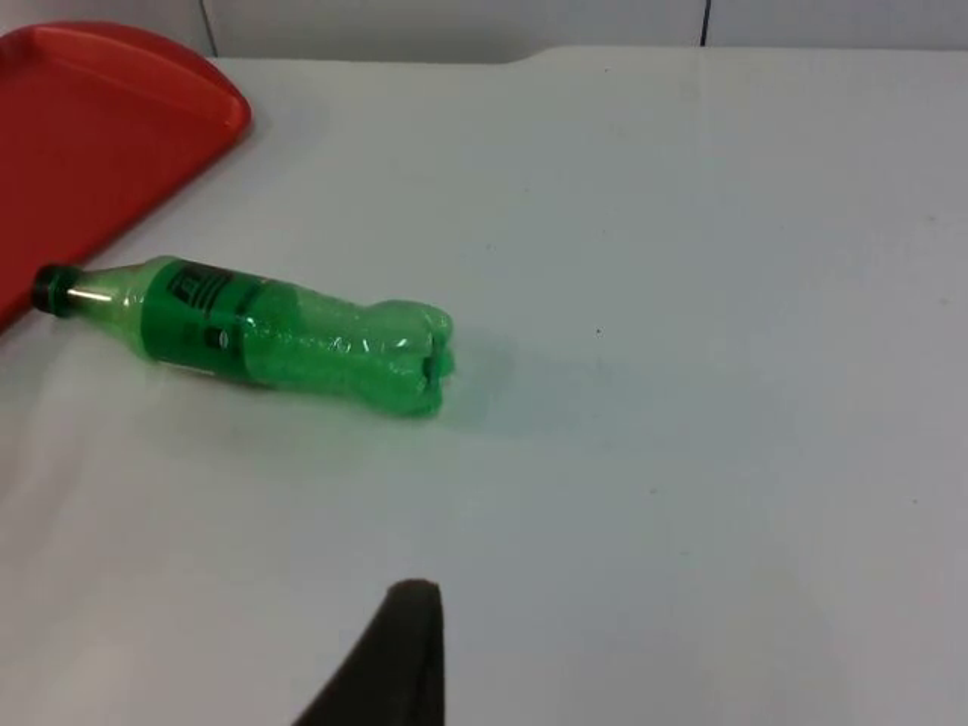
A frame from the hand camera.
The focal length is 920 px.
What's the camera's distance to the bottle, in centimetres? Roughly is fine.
47 centimeters
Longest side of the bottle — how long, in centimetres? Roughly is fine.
24 centimeters
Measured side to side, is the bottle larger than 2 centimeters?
yes
